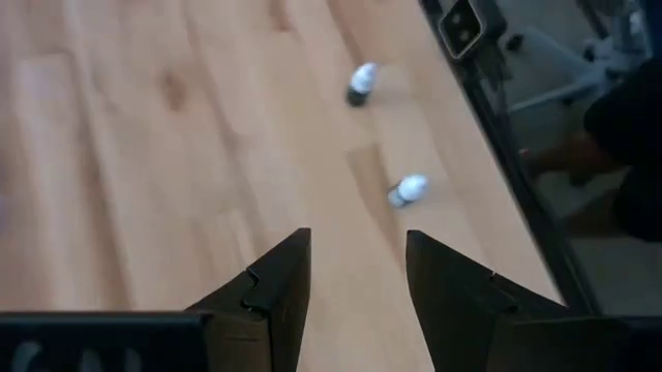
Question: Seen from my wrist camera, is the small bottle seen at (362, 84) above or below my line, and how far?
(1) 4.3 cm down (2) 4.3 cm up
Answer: (2)

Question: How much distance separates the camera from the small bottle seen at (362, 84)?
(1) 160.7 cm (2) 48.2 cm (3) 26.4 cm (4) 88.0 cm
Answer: (3)

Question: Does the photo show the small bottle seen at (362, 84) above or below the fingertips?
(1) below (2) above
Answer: (2)

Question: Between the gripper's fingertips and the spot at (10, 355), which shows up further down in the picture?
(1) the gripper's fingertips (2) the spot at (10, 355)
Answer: (2)

